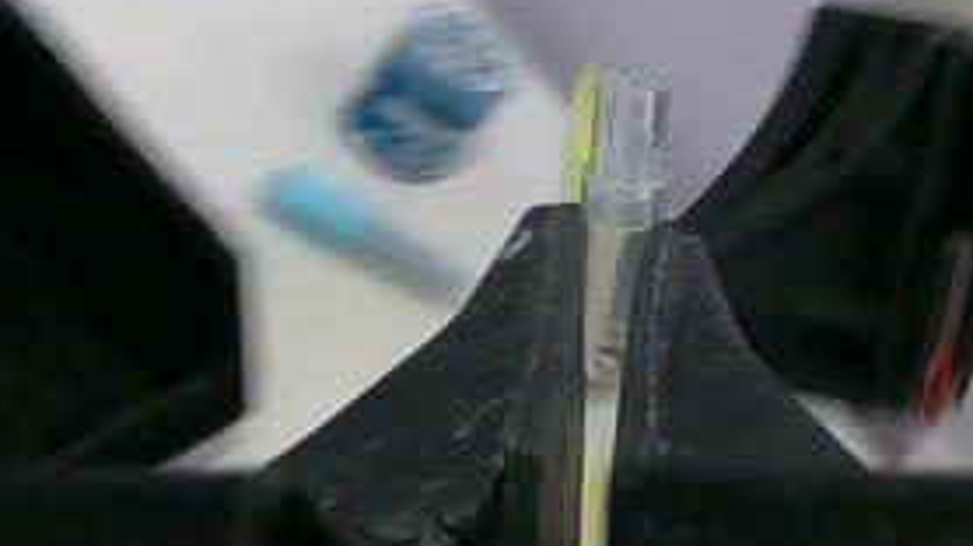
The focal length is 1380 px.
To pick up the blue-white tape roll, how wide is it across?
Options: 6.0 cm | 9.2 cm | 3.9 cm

6.0 cm

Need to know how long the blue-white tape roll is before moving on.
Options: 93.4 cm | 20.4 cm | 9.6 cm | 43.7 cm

9.6 cm

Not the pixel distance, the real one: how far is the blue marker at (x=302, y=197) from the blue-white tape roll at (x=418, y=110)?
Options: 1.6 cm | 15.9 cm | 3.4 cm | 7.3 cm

7.3 cm

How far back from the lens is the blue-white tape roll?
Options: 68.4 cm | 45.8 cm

68.4 cm

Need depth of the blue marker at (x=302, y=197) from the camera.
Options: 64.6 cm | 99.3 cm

64.6 cm

